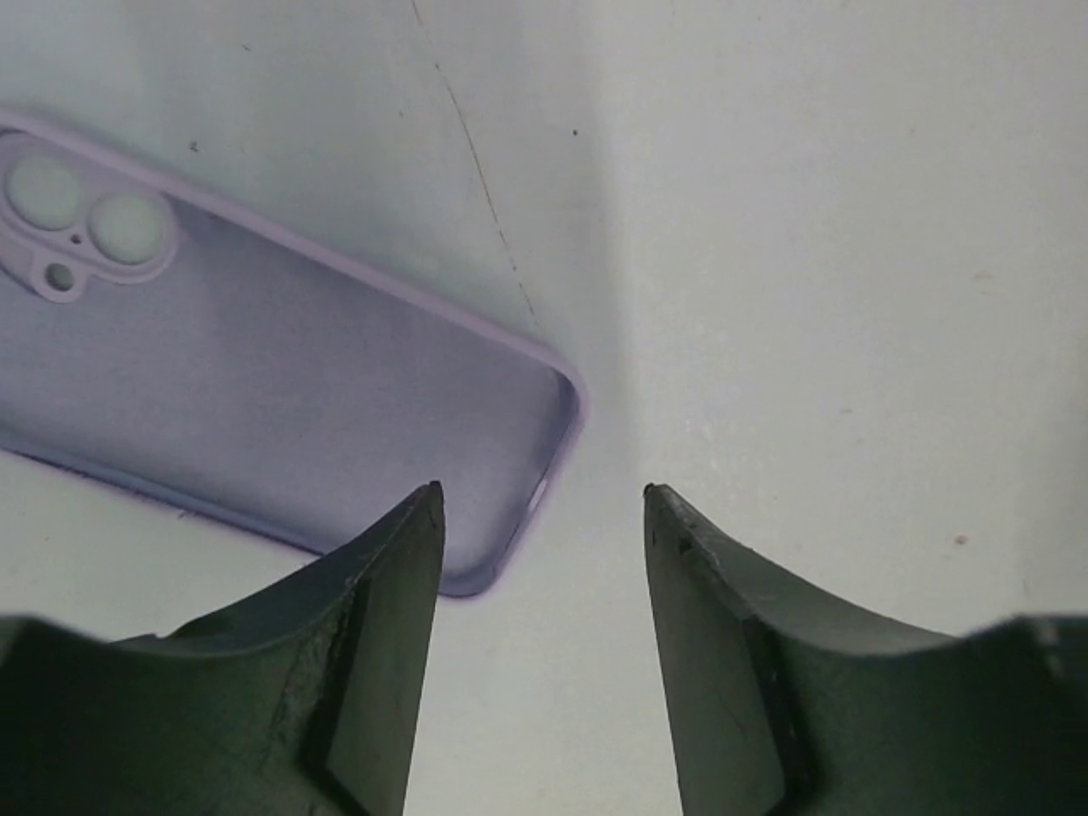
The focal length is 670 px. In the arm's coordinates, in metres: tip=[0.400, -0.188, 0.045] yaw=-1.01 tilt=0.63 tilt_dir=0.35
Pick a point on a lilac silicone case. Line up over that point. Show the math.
Lilac silicone case: at (269, 386)
Where the gripper would land: (523, 444)
Offset right in the image ~ -0.065 m
Offset up in the image ~ 0.019 m
Image right, in the arm's axes = (cos(yaw), sin(yaw)) = (cos(-1.01), sin(-1.01)) = (0.532, -0.847)
Image up, in the arm's axes = (-sin(yaw), cos(yaw)) = (0.847, 0.532)
Move = offset right * image right + offset up * image up = -0.065 * (0.532, -0.847) + 0.019 * (0.847, 0.532) = (-0.018, 0.065) m
New position = tip + move = (0.400, -0.188) + (-0.018, 0.065) = (0.382, -0.123) m
Length of the move = sqrt((-0.018)**2 + 0.065**2) = 0.067 m
Lined up to begin with (within 0.02 m)? 0.067 >= 0.02, so no
